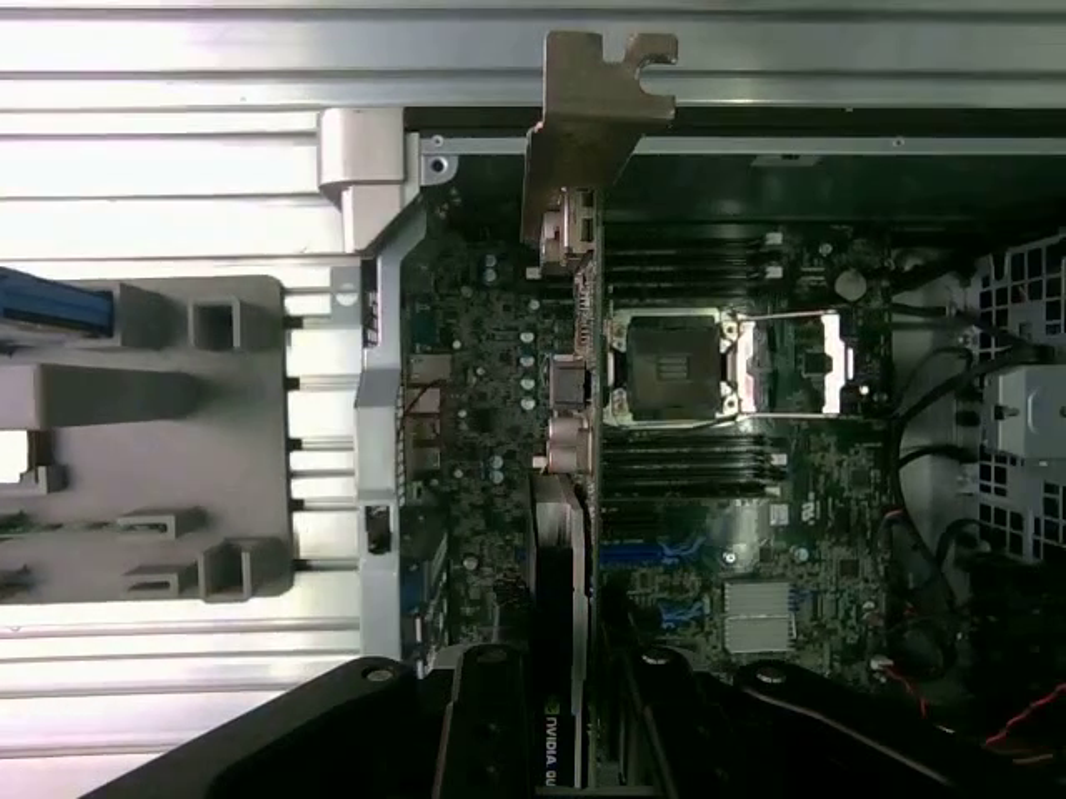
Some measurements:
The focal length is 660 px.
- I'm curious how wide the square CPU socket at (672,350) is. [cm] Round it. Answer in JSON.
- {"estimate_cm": 6}
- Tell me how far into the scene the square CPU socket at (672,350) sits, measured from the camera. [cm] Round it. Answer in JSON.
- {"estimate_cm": 41}
